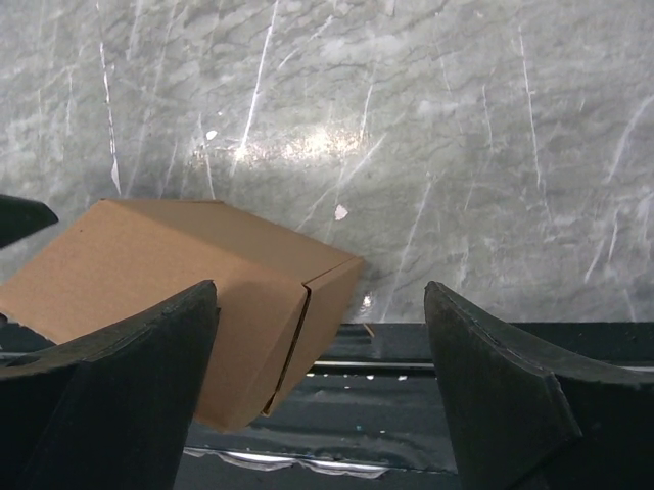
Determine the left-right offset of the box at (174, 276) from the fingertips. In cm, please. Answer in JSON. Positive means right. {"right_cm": -6.0}
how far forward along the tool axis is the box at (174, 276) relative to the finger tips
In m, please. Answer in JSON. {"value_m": 0.012}
